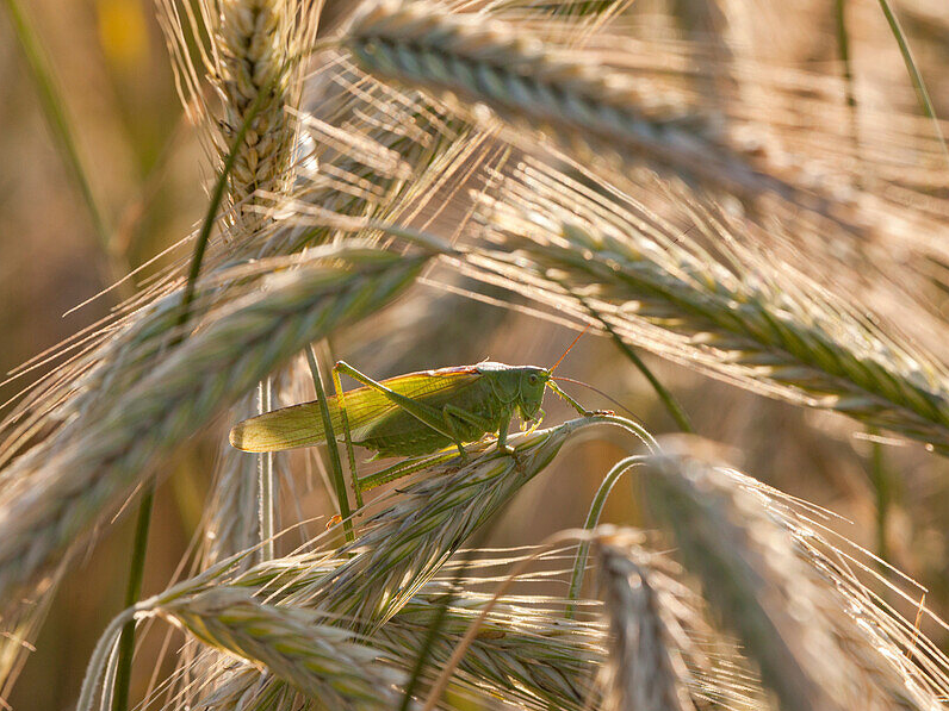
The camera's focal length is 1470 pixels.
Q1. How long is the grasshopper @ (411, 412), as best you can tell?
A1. 54 mm

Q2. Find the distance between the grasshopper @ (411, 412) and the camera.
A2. 231 mm

